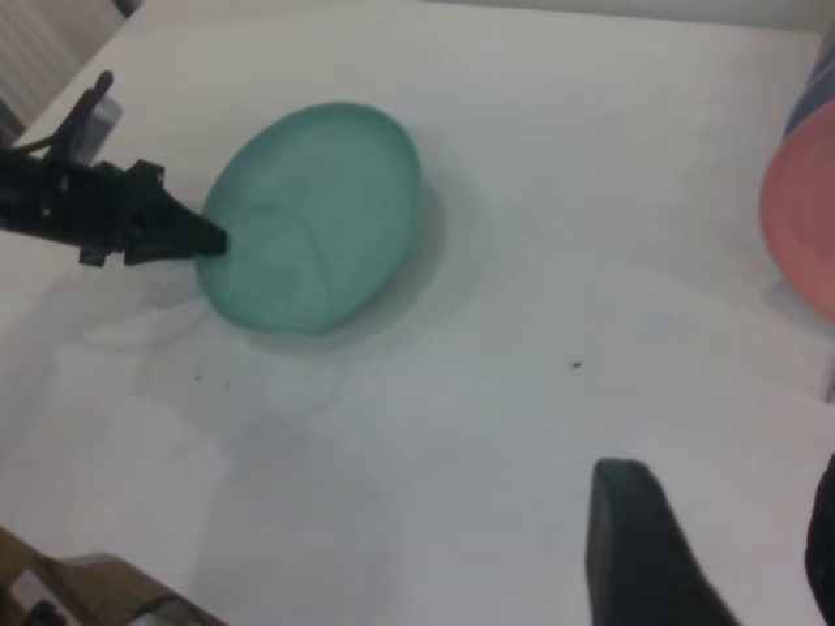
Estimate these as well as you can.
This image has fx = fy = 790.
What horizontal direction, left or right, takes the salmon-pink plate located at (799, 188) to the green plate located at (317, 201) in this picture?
Left.
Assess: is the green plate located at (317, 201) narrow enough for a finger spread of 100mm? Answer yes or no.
No.
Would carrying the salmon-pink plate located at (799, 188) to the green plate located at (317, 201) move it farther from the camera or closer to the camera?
Farther.
